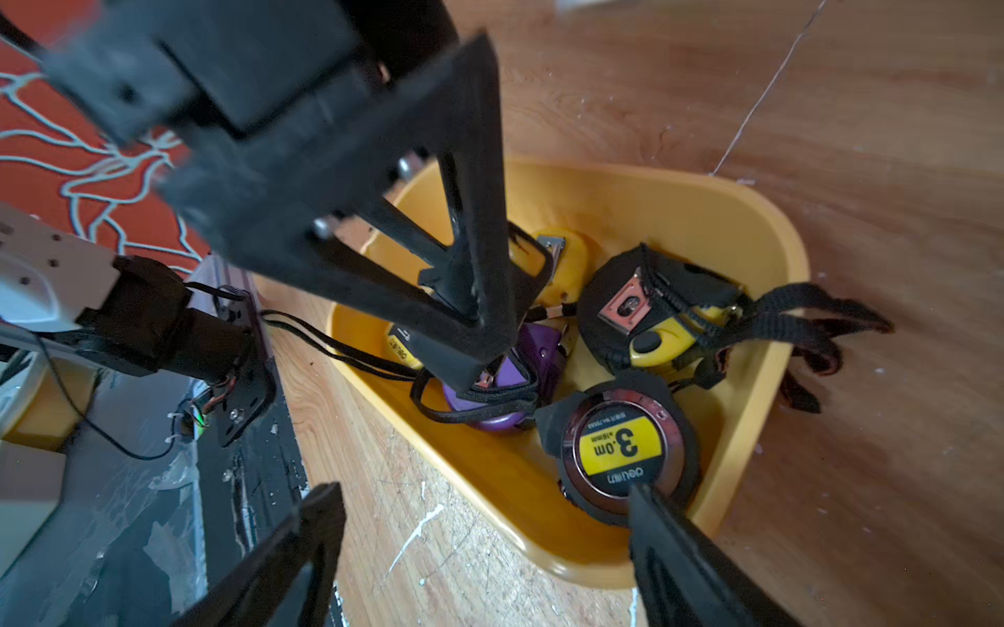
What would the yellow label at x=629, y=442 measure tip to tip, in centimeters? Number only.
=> 3.4
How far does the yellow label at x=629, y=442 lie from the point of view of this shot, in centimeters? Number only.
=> 14.6
